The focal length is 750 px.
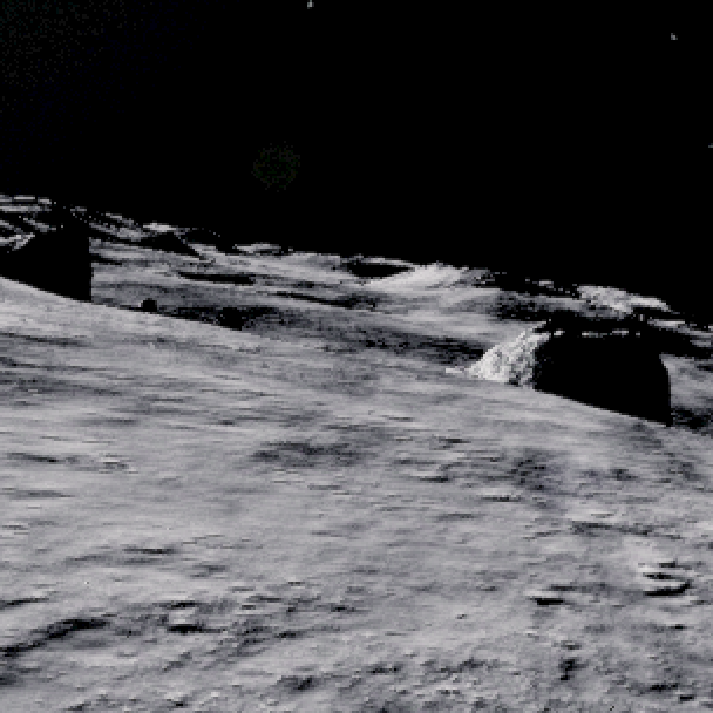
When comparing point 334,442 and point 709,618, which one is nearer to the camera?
point 709,618

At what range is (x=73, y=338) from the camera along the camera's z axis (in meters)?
35.7

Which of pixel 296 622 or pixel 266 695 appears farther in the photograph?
pixel 296 622

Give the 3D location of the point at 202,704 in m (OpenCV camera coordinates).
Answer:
(-1.69, 3.91, 8.90)

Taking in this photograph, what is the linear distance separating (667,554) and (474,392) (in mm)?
23173

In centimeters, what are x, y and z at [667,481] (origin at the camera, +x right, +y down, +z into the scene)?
(1125, 451, 2672)

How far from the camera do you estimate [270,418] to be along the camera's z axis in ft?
85.9

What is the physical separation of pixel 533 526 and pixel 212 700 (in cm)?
1134

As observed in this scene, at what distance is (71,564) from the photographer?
12124 millimetres

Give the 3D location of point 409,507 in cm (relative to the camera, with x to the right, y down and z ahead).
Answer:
(134, 365, 1847)

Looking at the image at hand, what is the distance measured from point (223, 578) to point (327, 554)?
2.43 m

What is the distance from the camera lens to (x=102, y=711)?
8487mm

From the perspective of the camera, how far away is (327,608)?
12.0 m

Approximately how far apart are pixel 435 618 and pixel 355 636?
5.55ft

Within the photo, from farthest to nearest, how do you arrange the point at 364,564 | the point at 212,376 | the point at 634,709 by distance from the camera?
the point at 212,376 > the point at 364,564 > the point at 634,709

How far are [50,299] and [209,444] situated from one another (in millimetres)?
33226

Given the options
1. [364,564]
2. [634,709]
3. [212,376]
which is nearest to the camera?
[634,709]

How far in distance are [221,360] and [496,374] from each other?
83.9ft

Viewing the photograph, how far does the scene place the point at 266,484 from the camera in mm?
18428

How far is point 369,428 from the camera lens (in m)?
27.5

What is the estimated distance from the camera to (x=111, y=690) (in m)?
8.89

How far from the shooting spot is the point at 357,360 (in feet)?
153

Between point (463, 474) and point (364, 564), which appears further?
point (463, 474)
